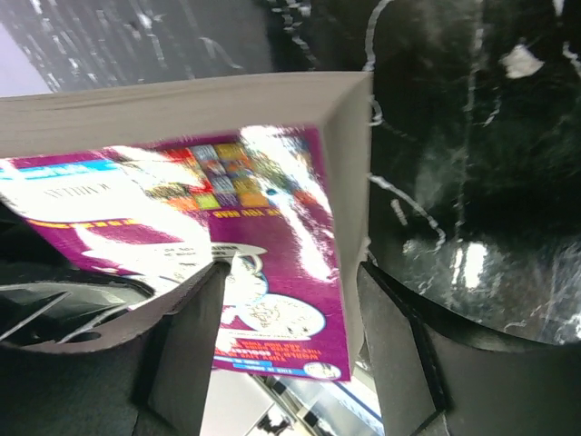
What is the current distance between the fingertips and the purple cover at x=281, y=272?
1.7 centimetres.
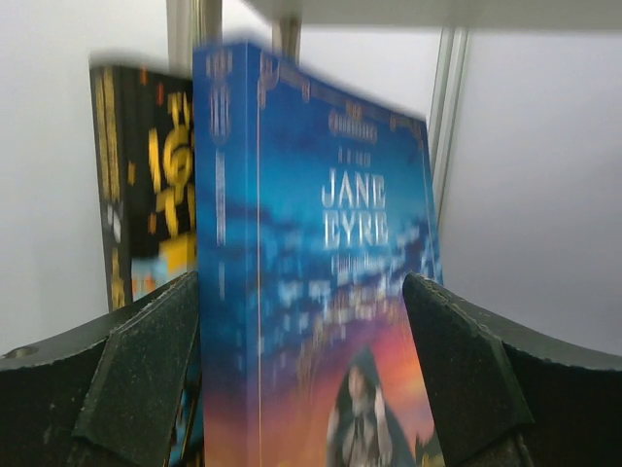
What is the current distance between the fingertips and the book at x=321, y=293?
1.7 centimetres.
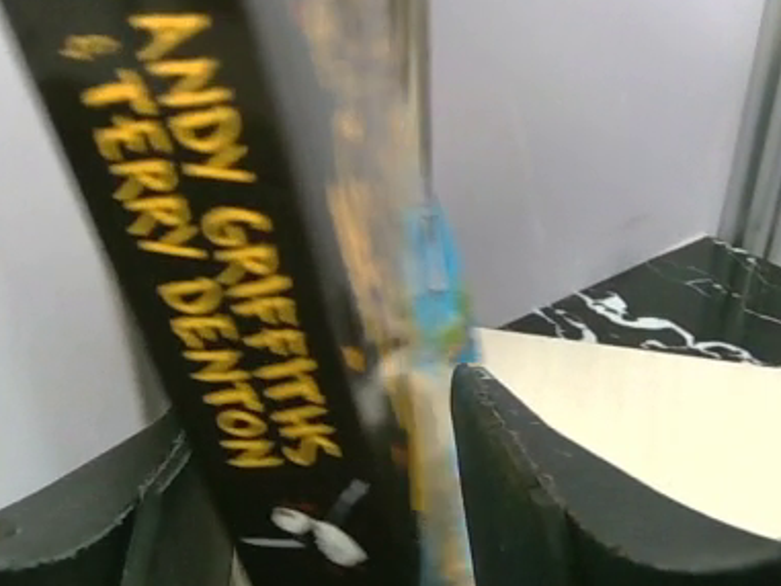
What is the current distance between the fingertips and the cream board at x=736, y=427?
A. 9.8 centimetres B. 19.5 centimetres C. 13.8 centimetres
B.
